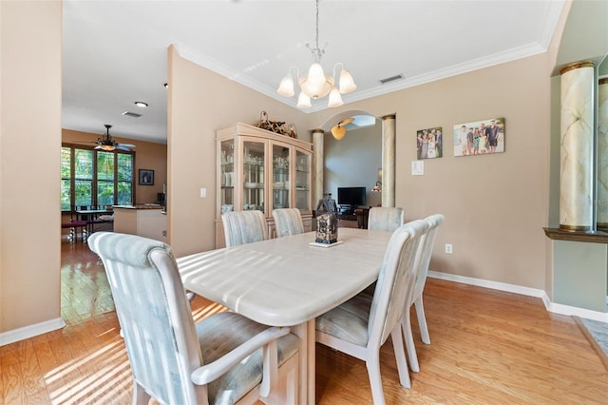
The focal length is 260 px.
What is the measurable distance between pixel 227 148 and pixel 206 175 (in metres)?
0.39

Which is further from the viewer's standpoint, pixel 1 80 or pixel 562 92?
pixel 562 92

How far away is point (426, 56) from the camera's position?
9.32 feet

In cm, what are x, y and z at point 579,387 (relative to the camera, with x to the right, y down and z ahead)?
(149, 100, 142)

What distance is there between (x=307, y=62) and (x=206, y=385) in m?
3.04

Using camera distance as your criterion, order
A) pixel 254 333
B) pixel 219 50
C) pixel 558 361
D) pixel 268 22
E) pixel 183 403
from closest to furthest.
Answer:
pixel 183 403 < pixel 254 333 < pixel 558 361 < pixel 268 22 < pixel 219 50

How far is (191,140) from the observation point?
9.11 ft

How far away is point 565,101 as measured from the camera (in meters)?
2.24

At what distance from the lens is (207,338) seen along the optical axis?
3.43ft

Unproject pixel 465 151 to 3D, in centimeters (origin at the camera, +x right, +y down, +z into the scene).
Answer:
(188, -59, 304)

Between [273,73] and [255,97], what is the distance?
462mm

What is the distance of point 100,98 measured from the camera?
411 centimetres

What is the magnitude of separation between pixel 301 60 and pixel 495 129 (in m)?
2.26

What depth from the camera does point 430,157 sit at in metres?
3.28

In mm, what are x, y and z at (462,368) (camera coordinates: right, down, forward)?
(944, 989, 1565)

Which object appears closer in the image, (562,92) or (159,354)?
(159,354)

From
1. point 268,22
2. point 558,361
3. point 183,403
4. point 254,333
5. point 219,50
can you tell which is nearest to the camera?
point 183,403

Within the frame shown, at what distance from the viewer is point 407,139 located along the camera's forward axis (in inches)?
137

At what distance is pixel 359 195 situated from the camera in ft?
24.7

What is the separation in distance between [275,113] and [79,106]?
11.4ft

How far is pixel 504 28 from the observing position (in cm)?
239

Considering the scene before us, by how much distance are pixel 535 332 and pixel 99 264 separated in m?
5.04

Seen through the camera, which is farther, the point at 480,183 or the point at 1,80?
the point at 480,183
